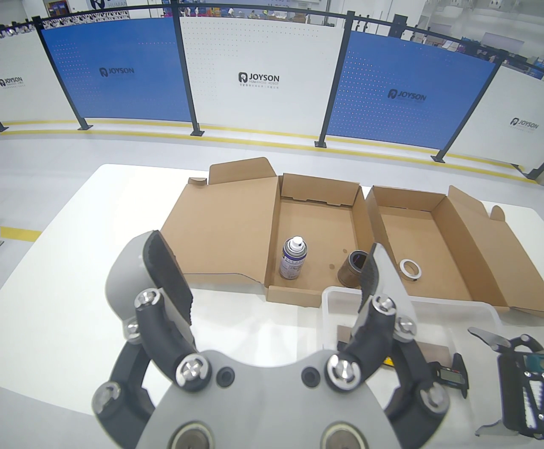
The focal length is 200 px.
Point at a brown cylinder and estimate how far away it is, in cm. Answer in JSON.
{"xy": [348, 275], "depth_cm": 39.5}
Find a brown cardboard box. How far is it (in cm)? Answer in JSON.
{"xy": [227, 228], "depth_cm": 44.9}
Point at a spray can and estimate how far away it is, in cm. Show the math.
Position in the image: (293, 254)
Endpoints: (281, 255), (304, 259)
Span in the image = √((304 - 281)² + (259 - 255)²) = 23 px
Real span ≈ 4.1 cm
Depth = focal length · real span / span in the image = 200 · 4.1 / 23 = 35.7 cm
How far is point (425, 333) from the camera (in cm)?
37.4
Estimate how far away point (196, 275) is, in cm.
33.7
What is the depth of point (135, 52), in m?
1.823
